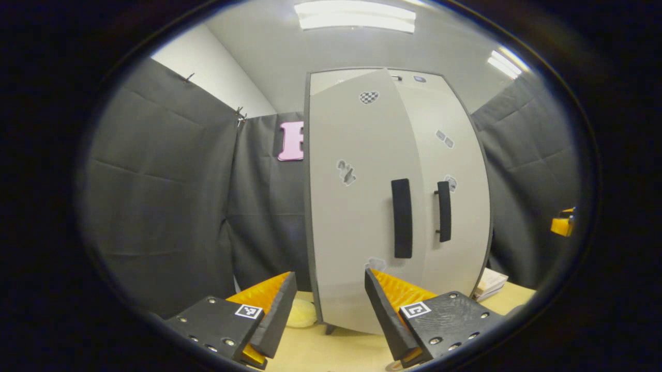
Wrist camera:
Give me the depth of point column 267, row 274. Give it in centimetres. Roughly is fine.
About 81 centimeters.
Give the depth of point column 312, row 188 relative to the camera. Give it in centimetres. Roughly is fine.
About 40 centimeters.
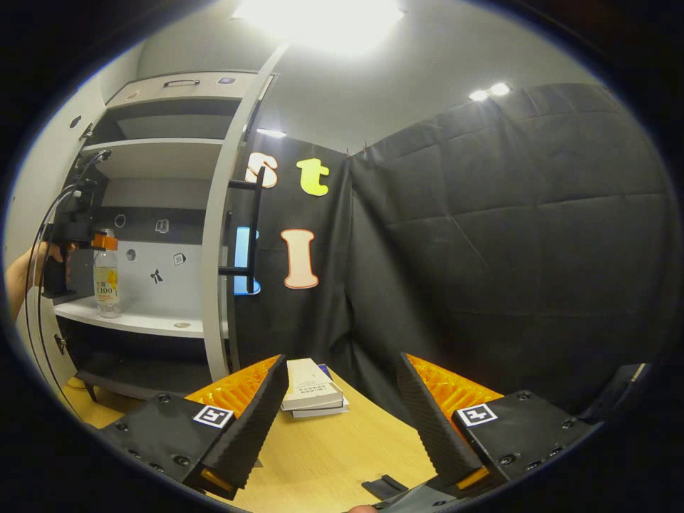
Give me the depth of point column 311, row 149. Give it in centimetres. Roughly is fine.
About 117 centimeters.
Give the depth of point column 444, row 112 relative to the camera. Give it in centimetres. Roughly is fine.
About 79 centimeters.
